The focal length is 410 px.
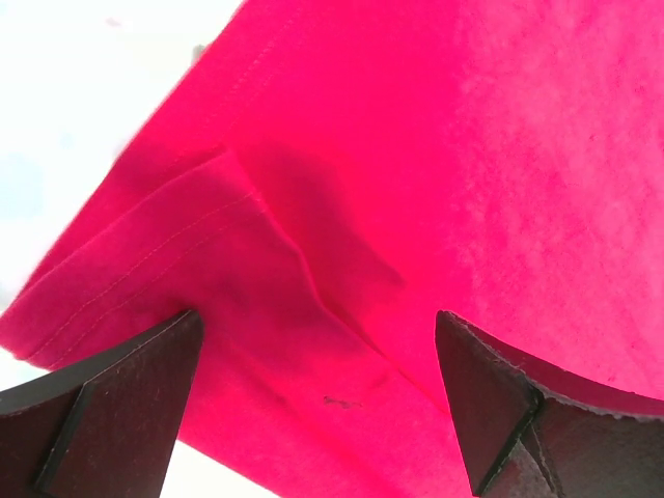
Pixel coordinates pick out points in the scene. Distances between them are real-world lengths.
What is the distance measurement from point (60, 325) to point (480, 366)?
133mm

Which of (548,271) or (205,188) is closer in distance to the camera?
(205,188)

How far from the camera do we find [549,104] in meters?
0.156

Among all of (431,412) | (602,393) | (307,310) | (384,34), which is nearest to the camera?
(602,393)

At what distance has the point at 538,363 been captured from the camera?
94 mm

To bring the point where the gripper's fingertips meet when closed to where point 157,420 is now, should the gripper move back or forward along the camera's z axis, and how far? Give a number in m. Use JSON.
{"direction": "back", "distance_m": 0.037}

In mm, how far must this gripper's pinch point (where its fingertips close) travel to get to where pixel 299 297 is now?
10

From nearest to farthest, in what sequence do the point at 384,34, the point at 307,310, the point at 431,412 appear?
the point at 384,34 → the point at 307,310 → the point at 431,412

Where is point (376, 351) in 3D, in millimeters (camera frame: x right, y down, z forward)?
(15, 40, 164)

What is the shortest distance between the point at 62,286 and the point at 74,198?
0.029 meters

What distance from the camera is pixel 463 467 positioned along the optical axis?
192 millimetres

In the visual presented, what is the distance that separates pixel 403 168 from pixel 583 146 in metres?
0.081

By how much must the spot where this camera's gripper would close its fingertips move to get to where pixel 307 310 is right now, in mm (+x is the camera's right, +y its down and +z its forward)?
(-4, -2, 5)

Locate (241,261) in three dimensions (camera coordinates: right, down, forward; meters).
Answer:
(-0.034, 0.003, 0.143)

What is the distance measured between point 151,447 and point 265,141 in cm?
9.7

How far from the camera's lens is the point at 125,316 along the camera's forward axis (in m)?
0.139

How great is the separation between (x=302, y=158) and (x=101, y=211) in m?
0.068

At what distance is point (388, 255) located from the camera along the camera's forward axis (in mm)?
155

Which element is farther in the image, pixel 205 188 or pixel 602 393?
pixel 205 188

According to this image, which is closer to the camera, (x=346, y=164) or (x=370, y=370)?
(x=346, y=164)

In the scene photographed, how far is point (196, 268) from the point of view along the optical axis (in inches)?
5.57

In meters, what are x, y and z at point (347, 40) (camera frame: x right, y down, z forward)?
(0.003, -0.069, 0.130)

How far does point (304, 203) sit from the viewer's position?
143 mm

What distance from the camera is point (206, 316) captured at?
14.7 cm

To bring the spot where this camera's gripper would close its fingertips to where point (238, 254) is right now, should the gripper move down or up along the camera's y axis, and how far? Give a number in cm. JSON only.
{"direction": "up", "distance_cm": 2.4}

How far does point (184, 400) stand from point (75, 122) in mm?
93

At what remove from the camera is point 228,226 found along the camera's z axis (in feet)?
0.458
